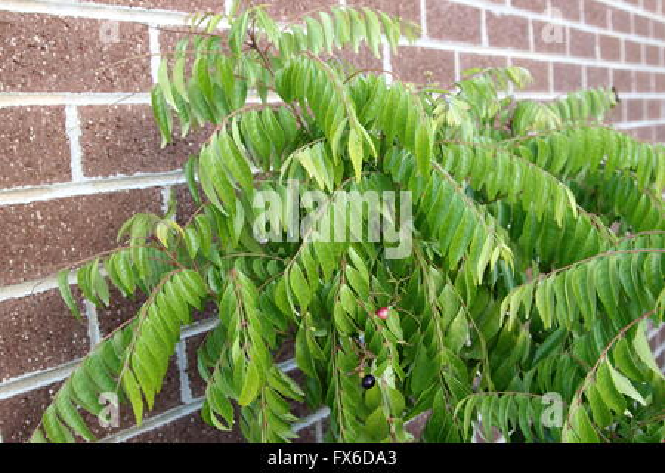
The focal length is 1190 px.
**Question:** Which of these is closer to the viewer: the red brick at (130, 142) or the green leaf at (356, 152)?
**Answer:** green leaf

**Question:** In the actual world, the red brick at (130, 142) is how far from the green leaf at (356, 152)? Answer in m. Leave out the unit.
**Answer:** 0.326

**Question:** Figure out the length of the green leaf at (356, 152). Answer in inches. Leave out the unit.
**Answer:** 1.7

